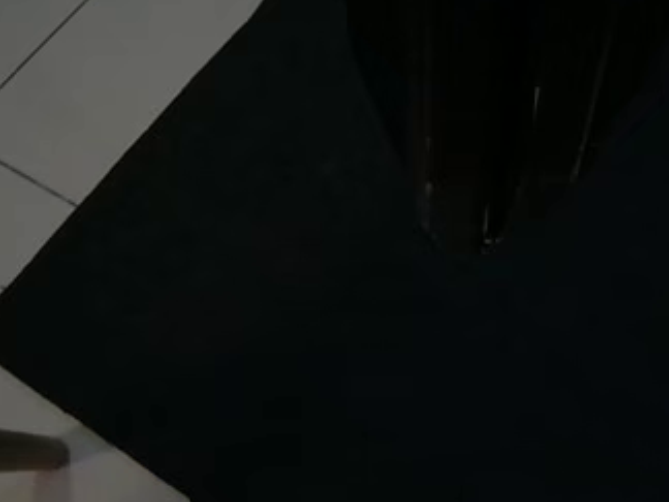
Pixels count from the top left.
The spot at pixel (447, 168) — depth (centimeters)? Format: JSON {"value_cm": 8.3}
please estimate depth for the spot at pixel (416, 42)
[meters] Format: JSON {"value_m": 0.073}
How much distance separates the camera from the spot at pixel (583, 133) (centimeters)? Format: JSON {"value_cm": 7.7}
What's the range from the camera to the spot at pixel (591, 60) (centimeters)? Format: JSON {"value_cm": 7.0}
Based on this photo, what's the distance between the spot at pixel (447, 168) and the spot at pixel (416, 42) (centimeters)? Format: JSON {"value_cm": 1.5}
